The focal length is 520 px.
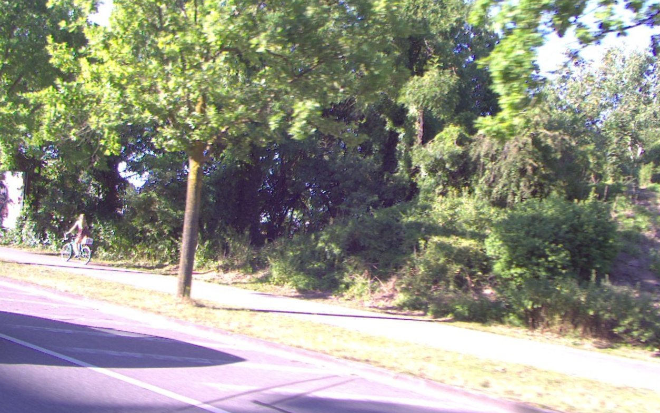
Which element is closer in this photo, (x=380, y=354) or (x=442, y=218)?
(x=380, y=354)

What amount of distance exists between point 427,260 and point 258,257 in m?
6.62

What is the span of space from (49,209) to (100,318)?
1604 centimetres

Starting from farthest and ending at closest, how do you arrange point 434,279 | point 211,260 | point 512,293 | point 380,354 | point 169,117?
point 211,260 > point 434,279 > point 512,293 > point 169,117 > point 380,354

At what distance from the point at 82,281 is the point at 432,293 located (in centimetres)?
987

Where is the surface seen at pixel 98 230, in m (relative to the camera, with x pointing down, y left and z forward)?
(1.03, 10.06, 22.39)

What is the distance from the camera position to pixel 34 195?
28.4m

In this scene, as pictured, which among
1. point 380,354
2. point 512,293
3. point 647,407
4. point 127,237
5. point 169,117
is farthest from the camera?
point 127,237

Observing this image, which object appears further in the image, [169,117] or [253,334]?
[169,117]

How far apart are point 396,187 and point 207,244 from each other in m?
8.00

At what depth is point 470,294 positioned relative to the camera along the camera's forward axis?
14.2m

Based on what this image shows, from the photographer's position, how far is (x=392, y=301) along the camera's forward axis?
15.1 m

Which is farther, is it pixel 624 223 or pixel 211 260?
pixel 211 260

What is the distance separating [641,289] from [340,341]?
9970 millimetres

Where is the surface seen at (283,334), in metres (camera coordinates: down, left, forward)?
(2.20, 0.84, 9.10)

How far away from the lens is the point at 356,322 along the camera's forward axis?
11.6m

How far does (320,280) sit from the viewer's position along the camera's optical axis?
665 inches

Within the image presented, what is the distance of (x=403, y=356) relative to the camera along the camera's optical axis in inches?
335

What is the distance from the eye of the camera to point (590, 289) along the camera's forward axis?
43.0ft

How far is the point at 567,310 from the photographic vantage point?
12.3m

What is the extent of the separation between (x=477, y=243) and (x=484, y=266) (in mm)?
883

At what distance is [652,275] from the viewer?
15010 mm

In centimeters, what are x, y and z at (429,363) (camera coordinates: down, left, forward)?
(240, -159, 810)
